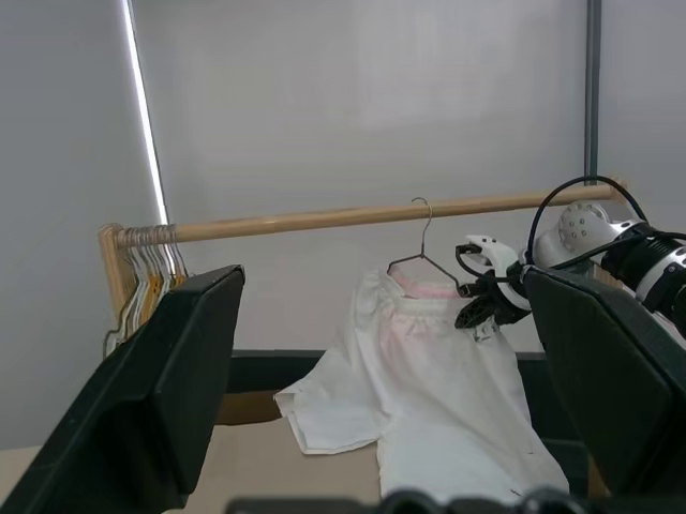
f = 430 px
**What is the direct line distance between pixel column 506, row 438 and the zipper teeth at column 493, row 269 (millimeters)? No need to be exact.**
zipper teeth not found

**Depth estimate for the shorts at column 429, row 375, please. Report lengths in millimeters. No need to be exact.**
629

